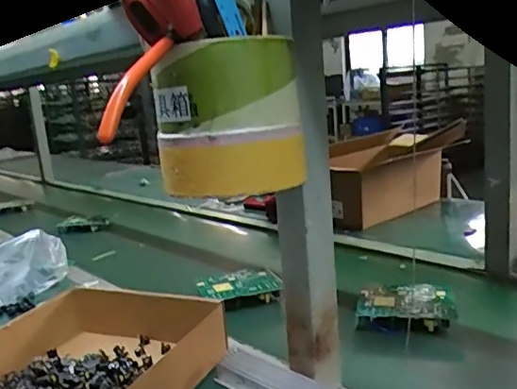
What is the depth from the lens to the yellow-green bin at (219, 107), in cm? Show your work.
Opposite edges: (228, 37), (228, 197)
True size across the view: about 13.4 cm
Size in the image = 197 - 37 = 160 px
Focal length: about 530 px
Distance from the camera = focal length * true size / size in the image = 530 * 13.4 / 160 = 44.4 cm
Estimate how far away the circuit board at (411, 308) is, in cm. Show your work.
Opposite edges: (356, 306), (457, 310)
True size across the view: about 14.2 cm
Size in the image = sqrt((457 - 356)^2 + (310 - 306)^2) = 101 px
Distance from the camera = focal length * true size / size in the image = 530 * 14.2 / 101 = 74.5 cm
